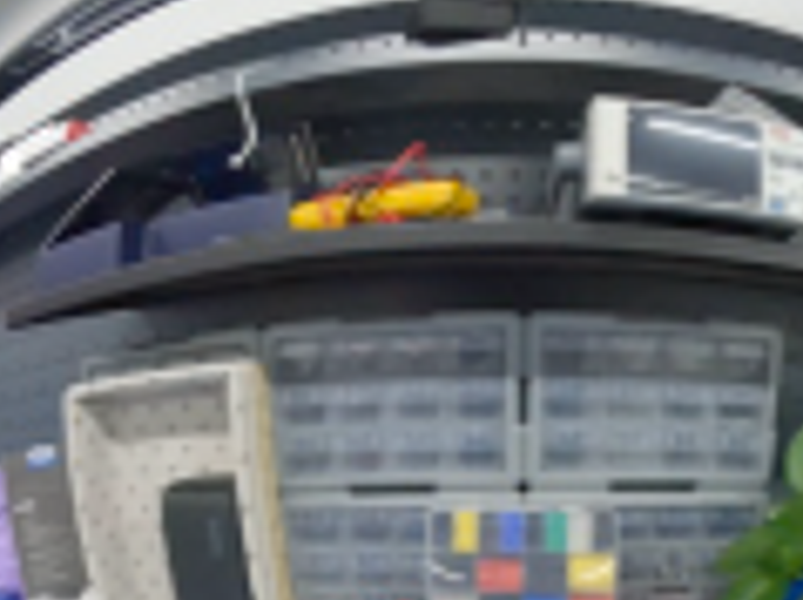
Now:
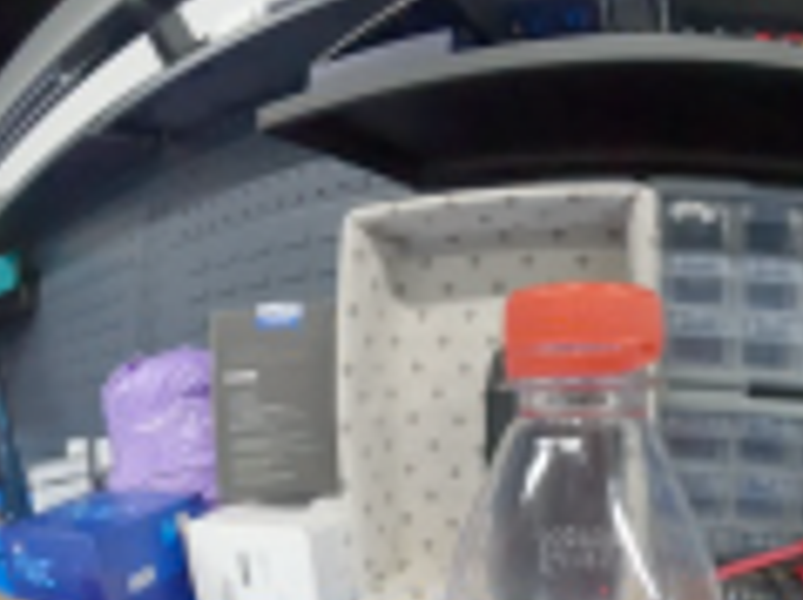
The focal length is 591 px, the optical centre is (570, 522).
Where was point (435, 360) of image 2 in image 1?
[141, 484]
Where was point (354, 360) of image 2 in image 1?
[85, 500]
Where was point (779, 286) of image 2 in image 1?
[365, 404]
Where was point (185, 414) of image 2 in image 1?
out of view
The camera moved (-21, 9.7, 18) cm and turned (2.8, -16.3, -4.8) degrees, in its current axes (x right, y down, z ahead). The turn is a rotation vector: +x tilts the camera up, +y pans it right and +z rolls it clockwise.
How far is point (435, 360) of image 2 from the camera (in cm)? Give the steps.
Same point in image 1: (141, 484)
Lens distortion: too large to triangulate
Estimated depth ≈ 51.4 cm
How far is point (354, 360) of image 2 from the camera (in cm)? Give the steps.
Same point in image 1: (85, 500)
Lens distortion: too large to triangulate
Estimated depth ≈ 45.5 cm
